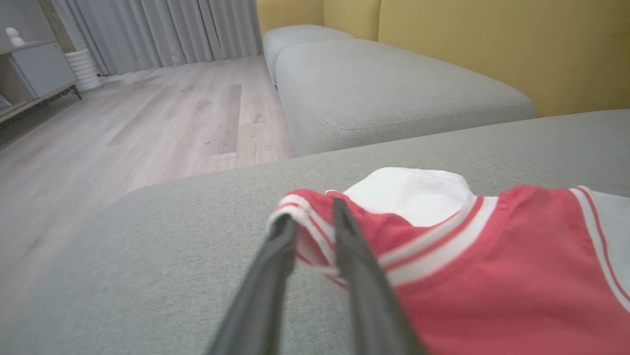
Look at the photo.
The surface at column 565, row 277 is less than 5.6 cm from camera, true? Reply YES or NO.
Answer:
NO
Say the depth of the surface at column 575, row 236. Answer in centimeters.
Answer:
roughly 12.5 cm
I'm trying to tell which is farther from the camera, the surface at column 344, row 123 or the surface at column 255, row 38.
Answer:
the surface at column 255, row 38
Is it the case that the surface at column 193, row 38 is closer to the camera than the surface at column 542, row 298? Reply YES or NO.
Answer:
NO
Looking at this photo, what's the depth of the surface at column 249, row 149, in centimeters?
Answer:
roughly 116.4 cm
Measure how far the surface at column 249, row 149 and the surface at column 542, row 298 are from each other. Answer in centimeters.
Answer:
roughly 116.4 cm
If you measured straight from the surface at column 565, row 277 to the surface at column 575, row 236 with a ruler, what would you get, in centimeters?
Answer:
roughly 3.0 cm
